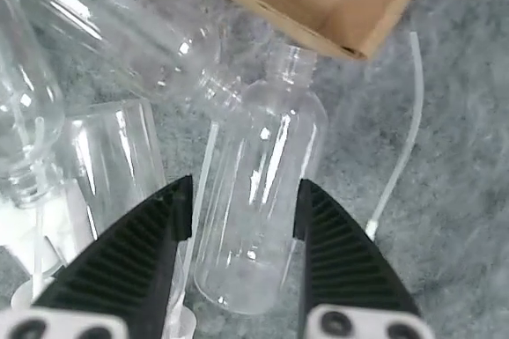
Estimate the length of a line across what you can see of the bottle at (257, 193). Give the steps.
Actual size ≈ 14.2 cm
Edges: (225, 309), (298, 48)
Apparent size = √((298 - 225)² + (309 - 48)²) = 271 px
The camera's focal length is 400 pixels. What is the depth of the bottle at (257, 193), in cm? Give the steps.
Depth = focal length · actual size / apparent size = 400 · 14.2 / 271 = 21.0 cm
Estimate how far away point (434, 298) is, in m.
0.22
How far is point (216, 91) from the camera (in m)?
0.19
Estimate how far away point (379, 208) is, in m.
0.20
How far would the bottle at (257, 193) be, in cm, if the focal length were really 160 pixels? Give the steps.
Depth = focal length · actual size / apparent size = 160 · 14.2 / 271 = 8.4 cm
